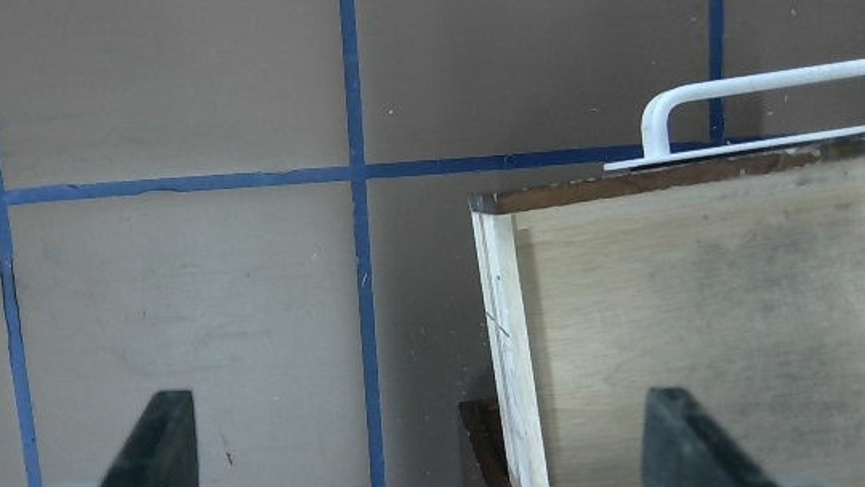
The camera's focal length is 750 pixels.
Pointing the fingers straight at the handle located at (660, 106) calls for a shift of 123 millimeters to the right and 49 millimeters up.
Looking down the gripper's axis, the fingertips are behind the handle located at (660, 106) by 210 millimeters.
